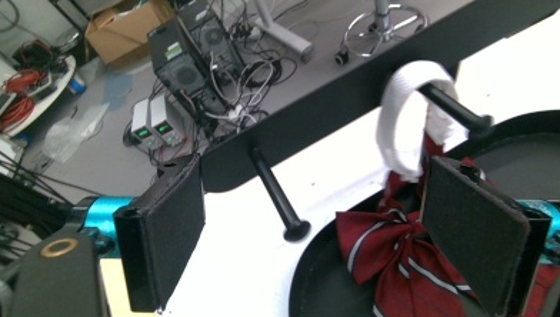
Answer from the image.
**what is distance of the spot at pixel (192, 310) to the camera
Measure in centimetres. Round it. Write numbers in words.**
Thirty centimetres.

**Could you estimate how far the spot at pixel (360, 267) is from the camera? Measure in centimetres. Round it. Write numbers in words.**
Twenty-four centimetres.

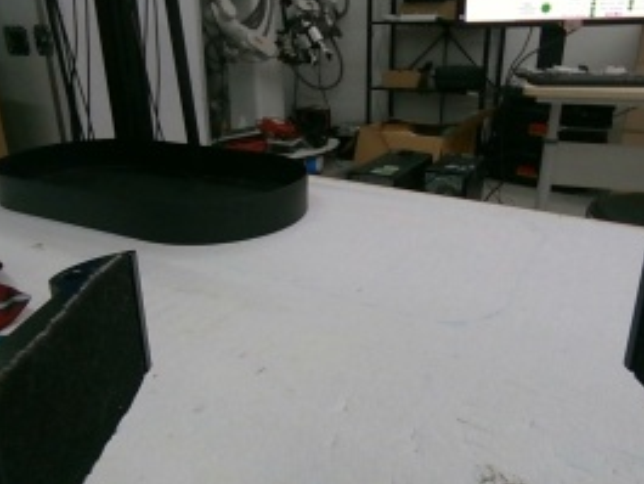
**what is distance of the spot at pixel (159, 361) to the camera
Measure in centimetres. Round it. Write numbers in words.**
Twenty-three centimetres.

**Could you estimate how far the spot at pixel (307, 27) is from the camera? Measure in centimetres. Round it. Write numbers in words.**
Three hundred five centimetres.

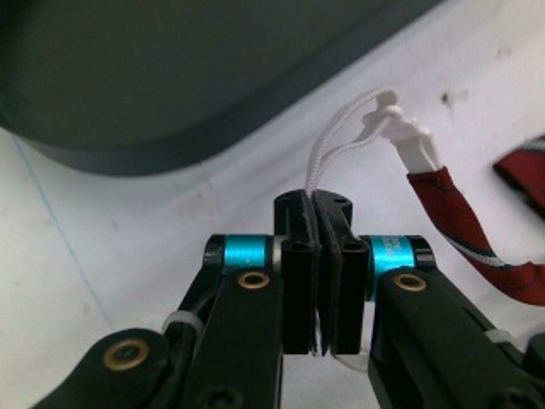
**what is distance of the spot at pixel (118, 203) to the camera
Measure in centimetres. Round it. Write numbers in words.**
Sixteen centimetres.

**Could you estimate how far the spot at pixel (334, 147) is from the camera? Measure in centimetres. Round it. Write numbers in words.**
Sixteen centimetres.

